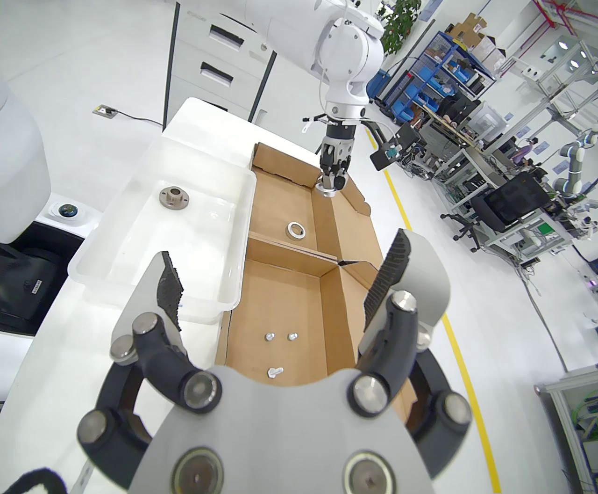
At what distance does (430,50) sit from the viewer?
14.865 feet

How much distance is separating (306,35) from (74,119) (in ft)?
5.35

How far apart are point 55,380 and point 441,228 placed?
350.2 cm

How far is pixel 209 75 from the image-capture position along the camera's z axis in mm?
908

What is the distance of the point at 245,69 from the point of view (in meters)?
0.88

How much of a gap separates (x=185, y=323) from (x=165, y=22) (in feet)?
12.97

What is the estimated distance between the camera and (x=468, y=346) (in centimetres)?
180.2

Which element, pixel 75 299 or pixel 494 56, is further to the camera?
pixel 494 56

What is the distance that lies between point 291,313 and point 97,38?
2986 mm

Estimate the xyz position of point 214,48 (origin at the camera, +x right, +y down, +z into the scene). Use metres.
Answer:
(-0.283, -0.729, 0.832)

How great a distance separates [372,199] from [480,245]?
74.86 inches

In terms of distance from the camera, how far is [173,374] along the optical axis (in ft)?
0.21

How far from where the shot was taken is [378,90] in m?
5.04

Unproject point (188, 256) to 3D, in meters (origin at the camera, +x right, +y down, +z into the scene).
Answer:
(-0.183, 0.033, 0.409)

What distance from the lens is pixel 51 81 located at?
134.7cm

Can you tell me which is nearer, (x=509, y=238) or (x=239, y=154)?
(x=239, y=154)

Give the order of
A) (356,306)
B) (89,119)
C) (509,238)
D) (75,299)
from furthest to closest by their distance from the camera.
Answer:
1. (509,238)
2. (89,119)
3. (356,306)
4. (75,299)

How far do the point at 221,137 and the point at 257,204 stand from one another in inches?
10.46

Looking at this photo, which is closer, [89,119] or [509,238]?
[89,119]

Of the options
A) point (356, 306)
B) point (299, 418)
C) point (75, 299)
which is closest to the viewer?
point (299, 418)

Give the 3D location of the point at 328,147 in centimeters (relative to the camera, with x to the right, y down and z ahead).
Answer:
(7.8, -18.3, 44.6)

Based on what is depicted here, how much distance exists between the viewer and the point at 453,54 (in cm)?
438.2

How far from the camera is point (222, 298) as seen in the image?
366mm
